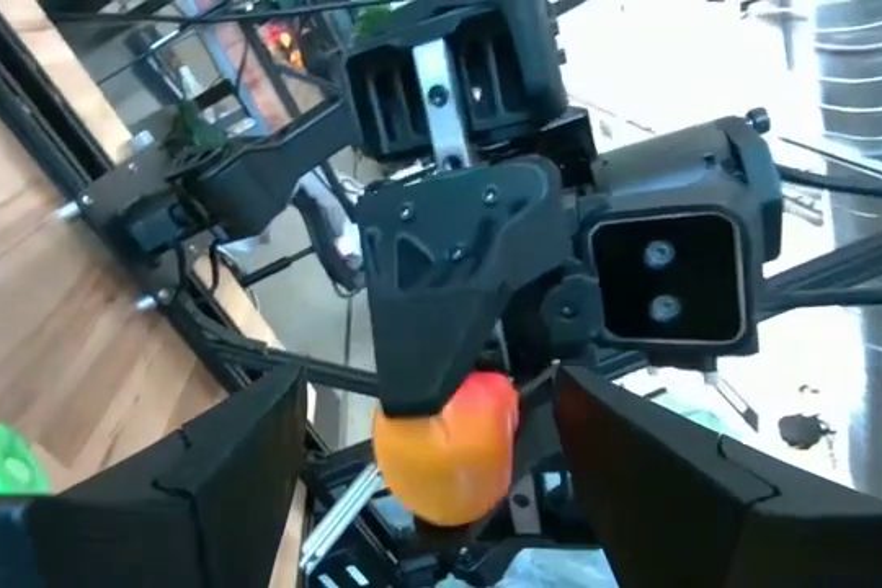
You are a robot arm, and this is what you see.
**Question:** From the fingertips, how would one move along the gripper's axes to arrive at the fruit at (451,445) (centimetres)?
**Answer:** Right by 0.4 centimeters; down by 0.5 centimeters; back by 1.1 centimeters

